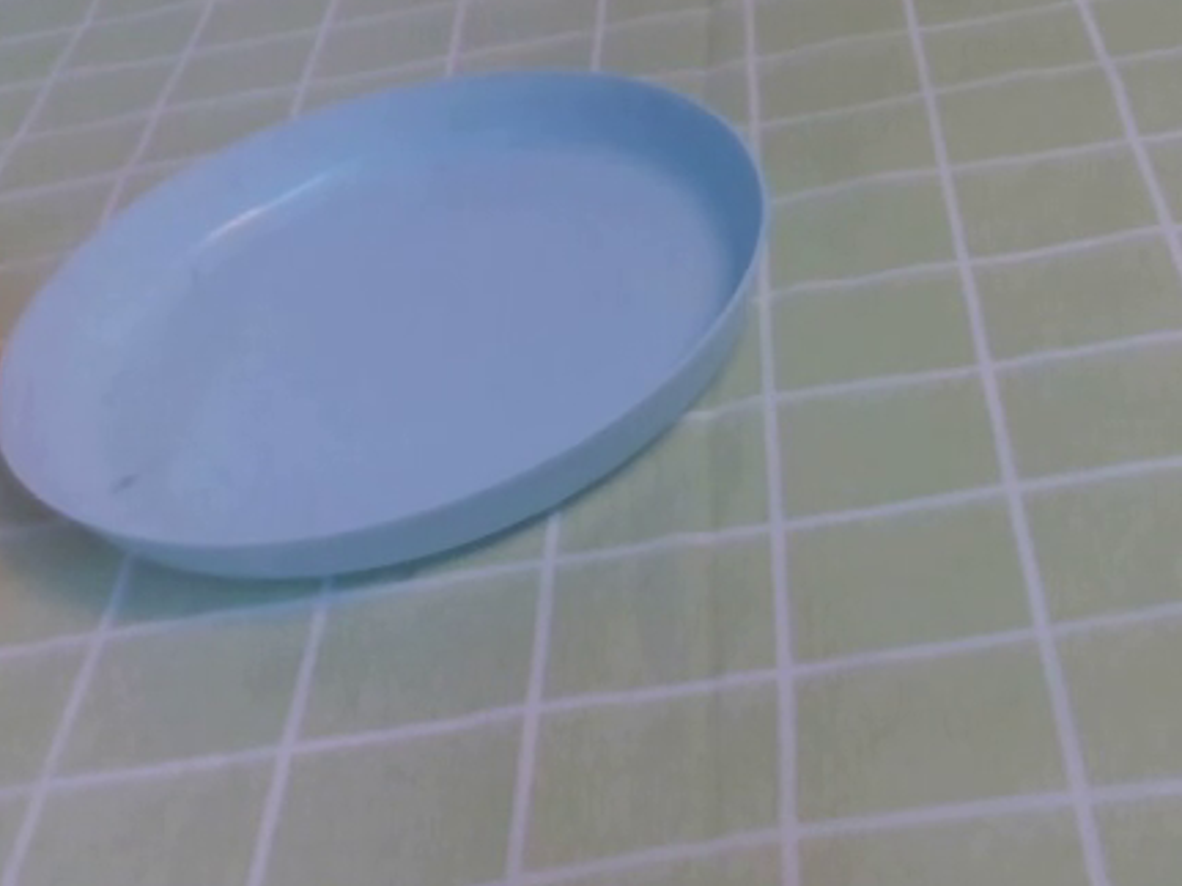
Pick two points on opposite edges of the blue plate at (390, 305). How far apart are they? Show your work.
True size ≈ 18.0 cm
Edge pixels: (1, 453), (764, 210)
Size in the image = √((764 - 1)² + (453 - 210)²) = 801 px
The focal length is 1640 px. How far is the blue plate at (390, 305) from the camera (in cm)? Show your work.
Depth = focal length × true size / size in the image = 1640 × 18.0 / 801 = 36.9 cm
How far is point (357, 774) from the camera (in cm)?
29.8
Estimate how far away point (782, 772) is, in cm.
28.6
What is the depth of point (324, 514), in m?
0.35
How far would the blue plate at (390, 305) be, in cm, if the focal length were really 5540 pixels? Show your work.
Depth = focal length × true size / size in the image = 5540 × 18.0 / 801 = 124.5 cm
